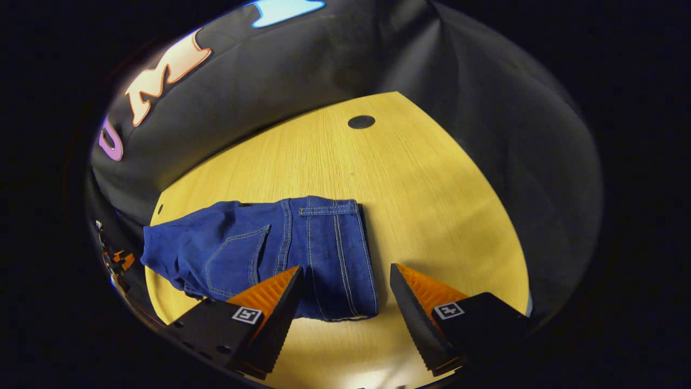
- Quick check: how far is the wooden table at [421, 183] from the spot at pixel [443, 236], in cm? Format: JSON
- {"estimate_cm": 7.6}
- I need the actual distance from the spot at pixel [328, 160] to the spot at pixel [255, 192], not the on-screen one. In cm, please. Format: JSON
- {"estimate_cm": 13.2}
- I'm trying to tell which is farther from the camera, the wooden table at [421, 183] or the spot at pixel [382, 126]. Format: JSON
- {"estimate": "spot at pixel [382, 126]"}
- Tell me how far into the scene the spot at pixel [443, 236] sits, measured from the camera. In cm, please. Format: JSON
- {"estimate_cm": 15.6}
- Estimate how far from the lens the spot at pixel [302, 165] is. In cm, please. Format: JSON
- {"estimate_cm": 26.2}
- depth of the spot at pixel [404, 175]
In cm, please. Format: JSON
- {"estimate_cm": 20.8}
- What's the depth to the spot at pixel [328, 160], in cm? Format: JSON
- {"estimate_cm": 25.4}
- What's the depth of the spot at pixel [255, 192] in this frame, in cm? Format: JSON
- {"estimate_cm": 25.5}
